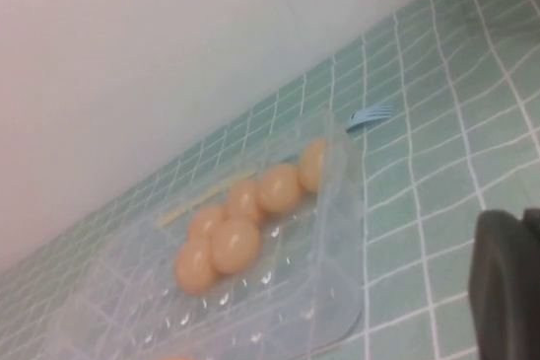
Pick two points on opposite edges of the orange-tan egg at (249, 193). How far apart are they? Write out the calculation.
Physical size ~ 3.6 cm
Edges: (243, 216), (254, 180)
Apparent size = sqrt((254 - 243)**2 + (216 - 180)**2) = 38 px
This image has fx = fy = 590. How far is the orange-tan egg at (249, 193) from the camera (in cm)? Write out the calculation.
Distance from the camera = focal length * physical size / apparent size = 590 * 3.6 / 38 = 55.9 cm
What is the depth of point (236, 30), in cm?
71.6
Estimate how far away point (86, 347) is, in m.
0.57
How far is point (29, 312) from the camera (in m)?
0.82
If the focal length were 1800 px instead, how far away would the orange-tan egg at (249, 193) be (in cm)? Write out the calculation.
Distance from the camera = focal length * physical size / apparent size = 1800 * 3.6 / 38 = 170.5 cm
